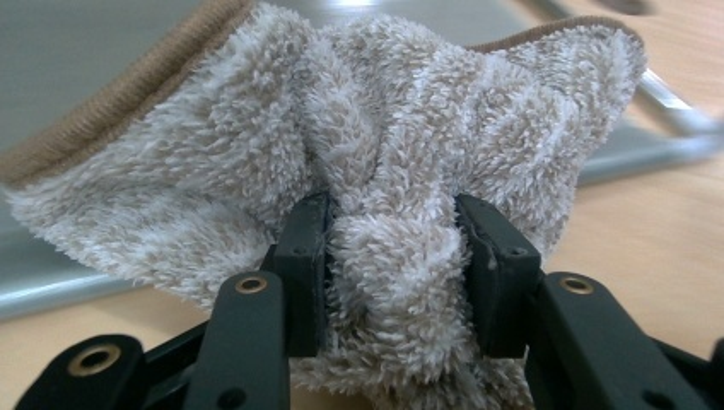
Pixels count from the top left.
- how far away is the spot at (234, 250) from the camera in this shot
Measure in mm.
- 93mm.
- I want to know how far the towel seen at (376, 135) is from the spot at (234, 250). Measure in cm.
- 4.6cm.
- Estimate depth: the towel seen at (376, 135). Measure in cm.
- 9.7cm.
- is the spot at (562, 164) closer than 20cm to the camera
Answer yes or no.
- Yes.
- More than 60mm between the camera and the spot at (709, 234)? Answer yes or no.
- Yes.
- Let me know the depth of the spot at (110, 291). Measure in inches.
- 4.1in.
